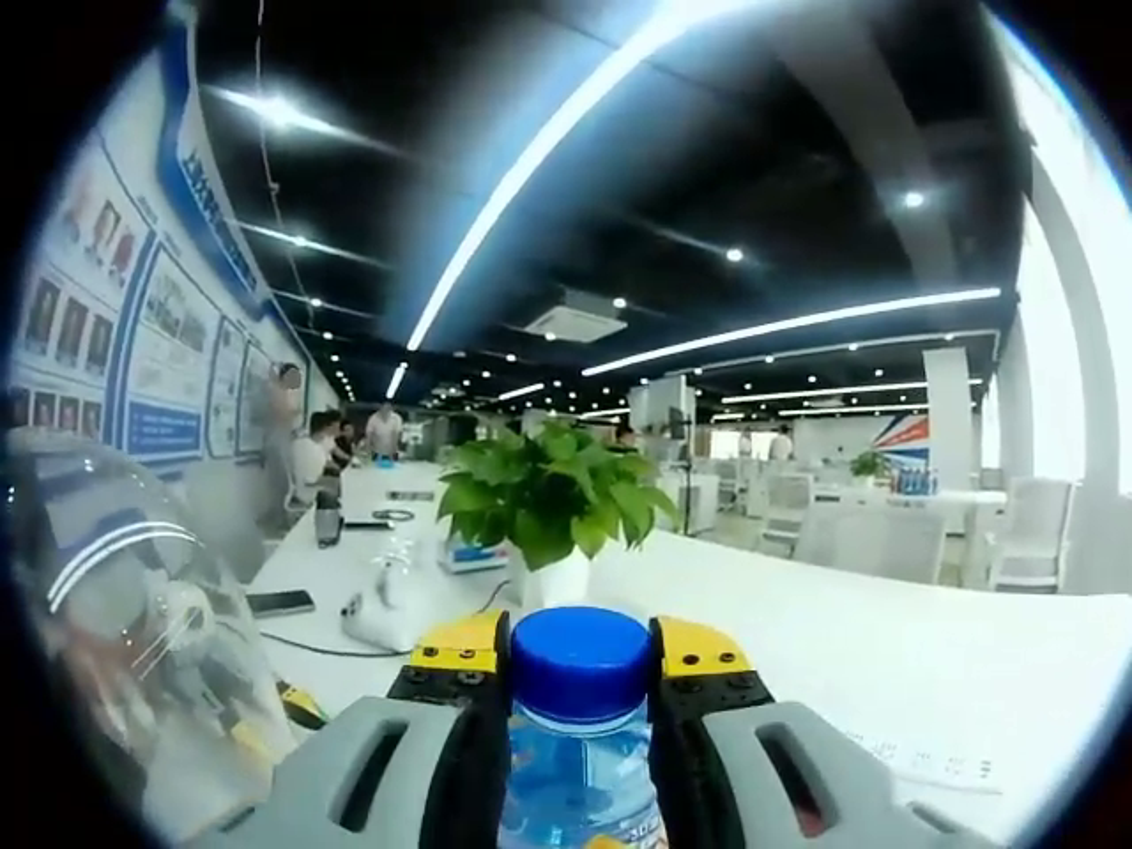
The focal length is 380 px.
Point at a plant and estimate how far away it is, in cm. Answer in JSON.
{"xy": [552, 496], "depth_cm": 50.5}
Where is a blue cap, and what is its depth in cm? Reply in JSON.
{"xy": [579, 658], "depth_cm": 8.1}
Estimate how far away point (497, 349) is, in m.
4.984
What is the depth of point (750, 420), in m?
5.026
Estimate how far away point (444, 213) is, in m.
2.440
